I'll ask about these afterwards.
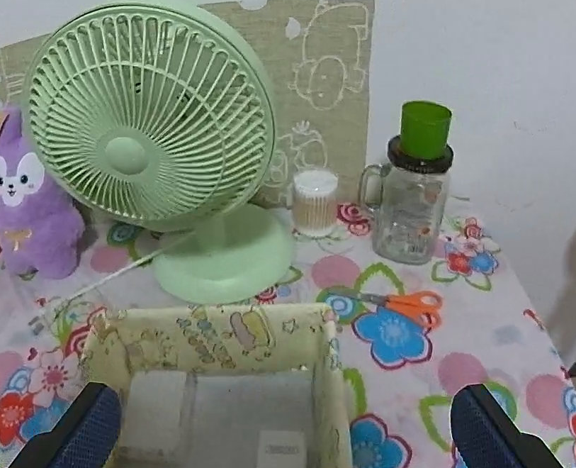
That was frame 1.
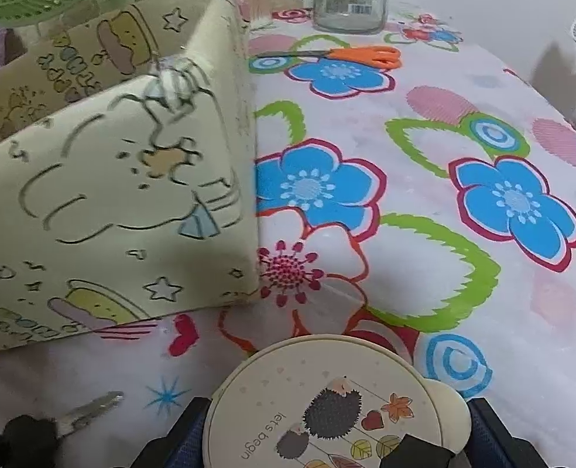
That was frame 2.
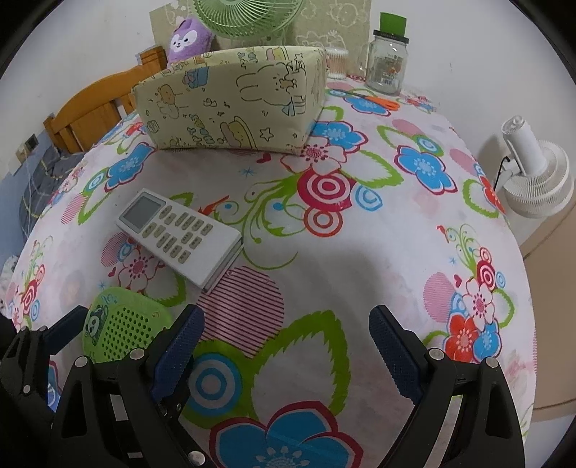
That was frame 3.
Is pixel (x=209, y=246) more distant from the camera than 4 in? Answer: Yes.
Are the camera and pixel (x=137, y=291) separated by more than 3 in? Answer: Yes.
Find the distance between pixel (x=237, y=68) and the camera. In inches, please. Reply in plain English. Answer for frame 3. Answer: The picture puts pixel (x=237, y=68) at a depth of 5.4 in.
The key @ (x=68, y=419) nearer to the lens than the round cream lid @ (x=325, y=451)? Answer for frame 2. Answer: No.
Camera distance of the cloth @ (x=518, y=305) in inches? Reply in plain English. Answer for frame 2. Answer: The cloth @ (x=518, y=305) has a depth from the camera of 5.1 in.
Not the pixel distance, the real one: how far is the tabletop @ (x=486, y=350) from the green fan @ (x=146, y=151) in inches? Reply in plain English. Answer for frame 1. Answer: Taking depth into account, the tabletop @ (x=486, y=350) and the green fan @ (x=146, y=151) are 14.7 in apart.
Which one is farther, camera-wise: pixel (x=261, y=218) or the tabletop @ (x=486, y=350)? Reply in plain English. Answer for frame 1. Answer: Of pixel (x=261, y=218) and the tabletop @ (x=486, y=350), the one sitting further away is pixel (x=261, y=218).
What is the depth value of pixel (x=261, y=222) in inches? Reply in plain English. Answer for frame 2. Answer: The camera sees pixel (x=261, y=222) at a depth of 6.8 in.
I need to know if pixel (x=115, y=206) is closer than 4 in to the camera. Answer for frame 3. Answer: No.
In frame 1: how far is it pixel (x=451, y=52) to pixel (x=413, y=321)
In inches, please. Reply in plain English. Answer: The direct distance between pixel (x=451, y=52) and pixel (x=413, y=321) works out to 13.4 in.
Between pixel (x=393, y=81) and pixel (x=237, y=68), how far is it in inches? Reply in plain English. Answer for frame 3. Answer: The vector from pixel (x=237, y=68) to pixel (x=393, y=81) has a length of 13.8 in.
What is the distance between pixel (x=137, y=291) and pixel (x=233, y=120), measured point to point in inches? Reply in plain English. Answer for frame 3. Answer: A straight line from pixel (x=137, y=291) to pixel (x=233, y=120) would be 6.8 in long.
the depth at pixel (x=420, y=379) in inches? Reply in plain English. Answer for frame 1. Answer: As far as I can tell, pixel (x=420, y=379) is 15.3 in from the camera.
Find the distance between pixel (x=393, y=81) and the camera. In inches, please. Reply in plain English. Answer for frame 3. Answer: Along the camera's viewing axis, pixel (x=393, y=81) is 12.1 in out.
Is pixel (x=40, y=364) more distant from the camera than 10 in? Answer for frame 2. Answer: No.
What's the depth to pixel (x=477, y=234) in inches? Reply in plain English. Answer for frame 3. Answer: Pixel (x=477, y=234) lies at roughly 6.1 in from the camera.
